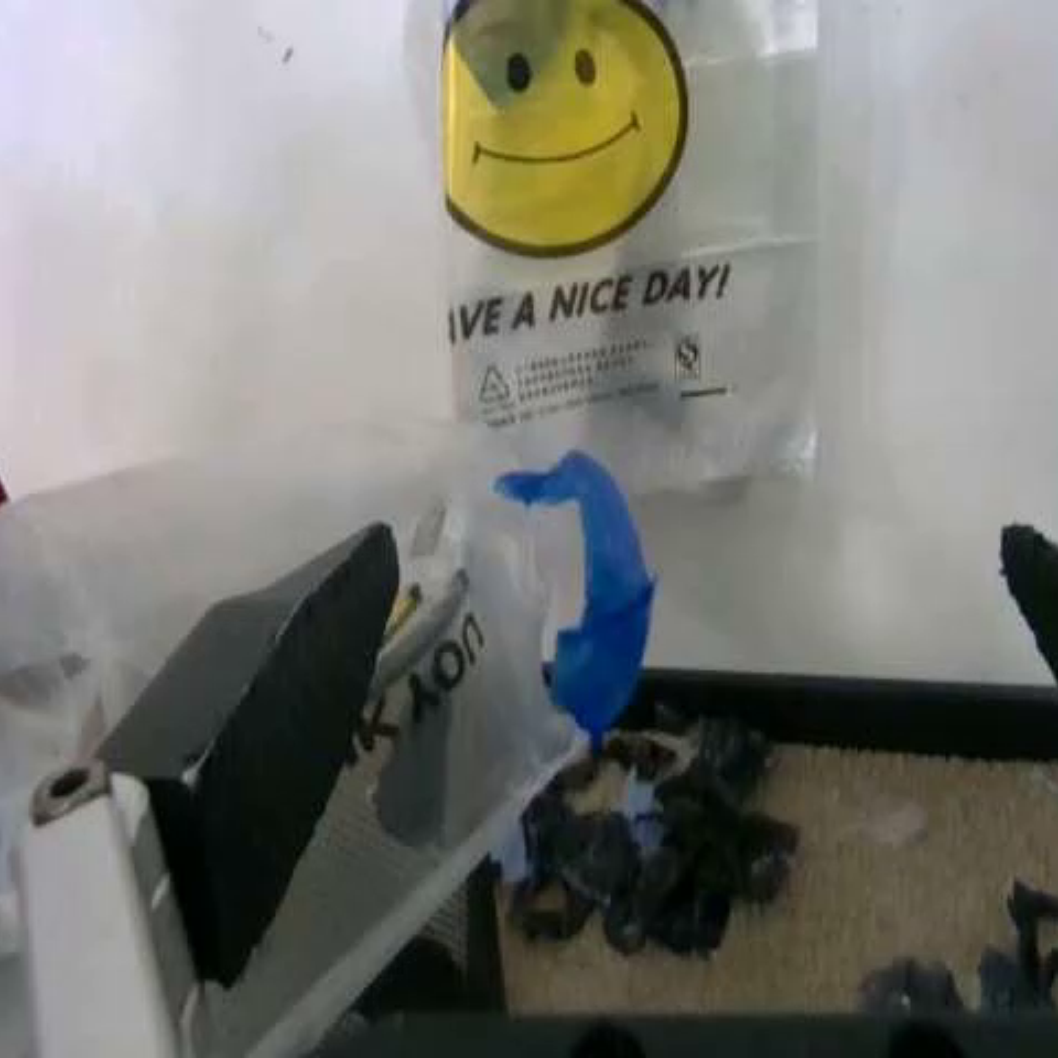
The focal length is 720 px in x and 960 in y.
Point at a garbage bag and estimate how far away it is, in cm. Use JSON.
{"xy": [609, 221], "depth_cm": 43.6}
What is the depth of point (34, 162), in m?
0.614
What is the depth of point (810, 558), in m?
0.533
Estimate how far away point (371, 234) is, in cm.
54.3
